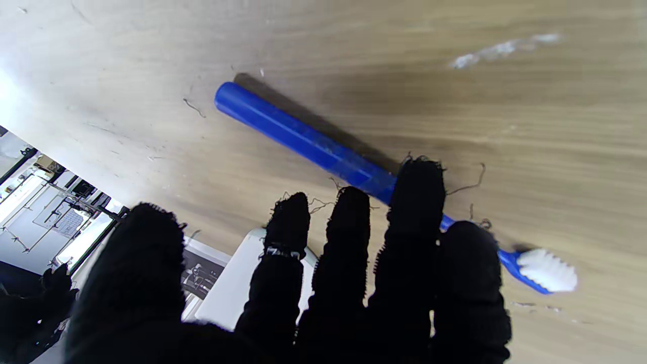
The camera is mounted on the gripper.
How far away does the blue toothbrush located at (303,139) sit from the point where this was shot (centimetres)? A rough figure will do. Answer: approximately 12 centimetres
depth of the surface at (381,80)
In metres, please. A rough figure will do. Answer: approximately 0.09 metres
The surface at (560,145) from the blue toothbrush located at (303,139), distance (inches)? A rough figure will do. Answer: approximately 4 inches
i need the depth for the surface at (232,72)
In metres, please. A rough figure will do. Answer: approximately 0.12 metres
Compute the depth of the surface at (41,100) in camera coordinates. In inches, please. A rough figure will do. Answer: approximately 12 inches
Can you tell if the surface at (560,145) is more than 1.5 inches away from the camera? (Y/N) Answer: Y
